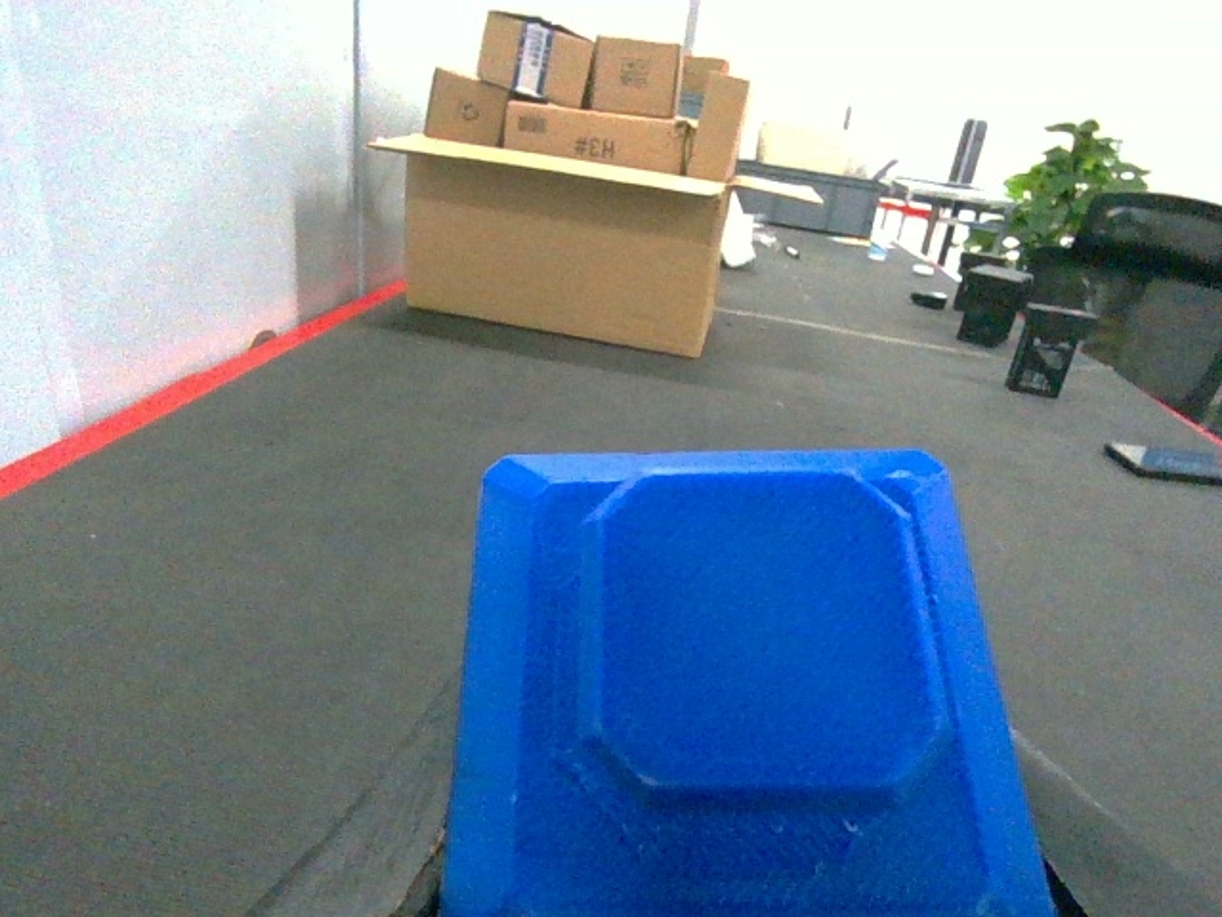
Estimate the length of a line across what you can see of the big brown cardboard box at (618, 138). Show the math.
Physical size ≈ 25.4 cm
Endpoints: (506, 121), (683, 148)
Size in pixels = sqrt((683 - 506)^2 + (148 - 121)^2) = 179 px
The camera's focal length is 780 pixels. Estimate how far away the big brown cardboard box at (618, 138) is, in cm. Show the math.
Distance = focal length * physical size / size in pixels = 780 * 25.4 / 179 = 110.7 cm
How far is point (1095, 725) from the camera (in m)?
0.505
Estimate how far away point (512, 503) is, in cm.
6.8
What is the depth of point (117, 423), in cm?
75.1
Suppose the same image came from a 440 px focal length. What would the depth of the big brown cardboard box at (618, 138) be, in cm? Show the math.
Distance = focal length * physical size / size in pixels = 440 * 25.4 / 179 = 62.4 cm
